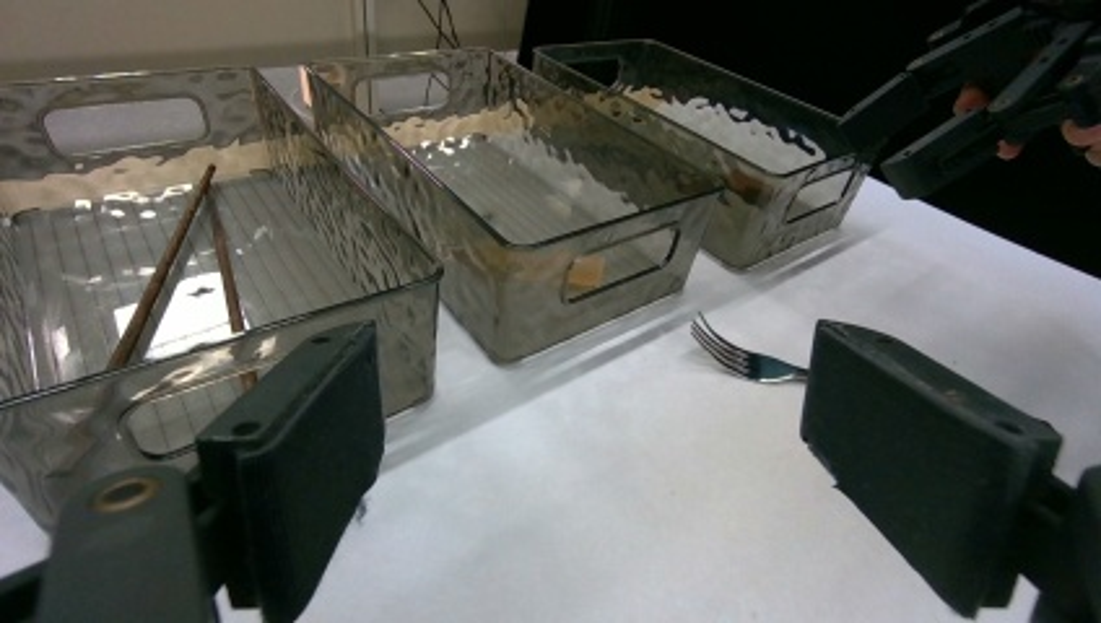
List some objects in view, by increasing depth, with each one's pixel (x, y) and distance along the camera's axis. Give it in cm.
1. brown wooden chopstick: [131, 336], 26.2 cm
2. silver fork: [746, 364], 32.1 cm
3. gray transparent plastic basket: [284, 250], 34.5 cm
4. gray transparent plastic basket: [549, 221], 41.4 cm
5. gray transparent plastic basket: [785, 164], 49.7 cm

